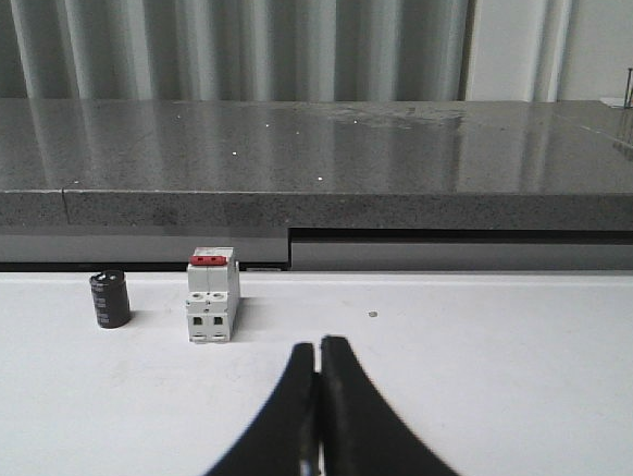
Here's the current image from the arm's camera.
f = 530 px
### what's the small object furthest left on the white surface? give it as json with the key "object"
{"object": "short black cylinder"}

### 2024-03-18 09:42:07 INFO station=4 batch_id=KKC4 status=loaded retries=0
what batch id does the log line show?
KKC4

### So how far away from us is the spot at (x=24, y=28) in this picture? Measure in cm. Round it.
103cm

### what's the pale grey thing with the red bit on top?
a boxy block, maybe an electrical switch

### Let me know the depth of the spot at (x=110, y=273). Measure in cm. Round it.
49cm

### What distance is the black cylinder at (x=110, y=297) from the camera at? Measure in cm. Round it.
48cm

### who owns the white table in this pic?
can't tell from the photo

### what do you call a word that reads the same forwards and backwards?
a palindrome

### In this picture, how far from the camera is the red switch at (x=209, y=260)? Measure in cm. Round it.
46cm

